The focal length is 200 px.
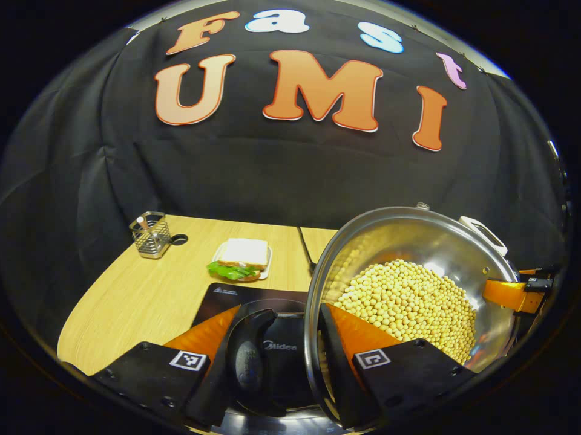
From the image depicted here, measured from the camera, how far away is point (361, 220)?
0.182 metres

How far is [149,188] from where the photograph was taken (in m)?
0.652

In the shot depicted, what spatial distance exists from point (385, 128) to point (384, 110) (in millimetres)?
69

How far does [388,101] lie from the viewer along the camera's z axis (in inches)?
17.42

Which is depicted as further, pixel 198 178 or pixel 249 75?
pixel 198 178

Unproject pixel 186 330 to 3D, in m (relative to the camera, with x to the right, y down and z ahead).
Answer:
(-0.184, 0.234, 0.255)

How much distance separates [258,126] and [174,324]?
61.9cm

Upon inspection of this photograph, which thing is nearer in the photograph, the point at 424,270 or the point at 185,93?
the point at 424,270

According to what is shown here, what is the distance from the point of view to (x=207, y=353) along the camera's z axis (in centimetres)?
6.5

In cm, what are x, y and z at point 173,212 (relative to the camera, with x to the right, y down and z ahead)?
(-50.6, -2.3, 72.9)

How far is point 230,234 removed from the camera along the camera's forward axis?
599mm

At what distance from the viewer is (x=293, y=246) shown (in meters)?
0.558

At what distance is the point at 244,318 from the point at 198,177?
2.127ft

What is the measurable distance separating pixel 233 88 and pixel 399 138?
549 mm

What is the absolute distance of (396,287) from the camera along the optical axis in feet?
0.623

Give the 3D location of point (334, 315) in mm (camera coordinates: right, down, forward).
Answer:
(32, 77, 117)

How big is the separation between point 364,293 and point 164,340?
336 millimetres

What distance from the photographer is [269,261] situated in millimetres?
474

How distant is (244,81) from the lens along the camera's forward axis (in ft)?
1.426

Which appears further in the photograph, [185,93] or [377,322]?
[185,93]

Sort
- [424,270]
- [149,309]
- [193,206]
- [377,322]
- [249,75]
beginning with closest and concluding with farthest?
[377,322] < [424,270] < [149,309] < [249,75] < [193,206]

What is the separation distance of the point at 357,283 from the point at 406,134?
0.579 meters

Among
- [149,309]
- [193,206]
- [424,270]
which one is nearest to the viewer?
[424,270]
